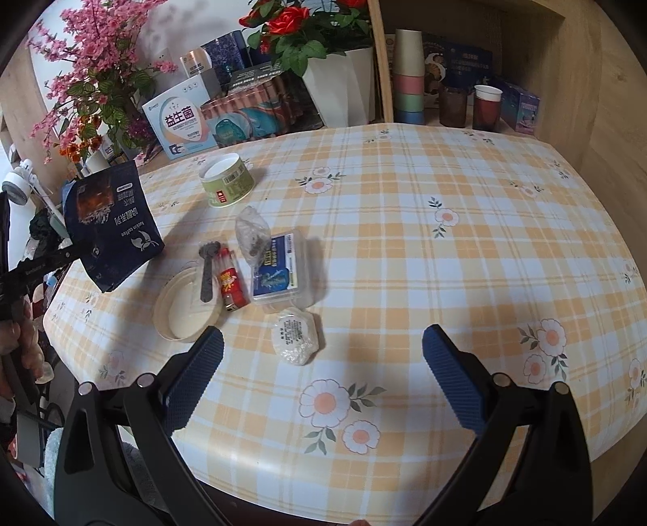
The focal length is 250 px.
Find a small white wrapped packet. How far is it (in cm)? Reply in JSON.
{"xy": [294, 334], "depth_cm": 19.4}
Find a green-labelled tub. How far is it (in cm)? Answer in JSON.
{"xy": [227, 182], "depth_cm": 33.5}
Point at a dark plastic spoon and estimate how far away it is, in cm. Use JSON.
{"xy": [208, 269], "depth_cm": 24.8}
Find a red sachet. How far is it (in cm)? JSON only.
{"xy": [231, 283], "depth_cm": 24.4}
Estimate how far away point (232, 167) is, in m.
0.329
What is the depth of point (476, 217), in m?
0.255
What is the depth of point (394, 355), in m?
0.182
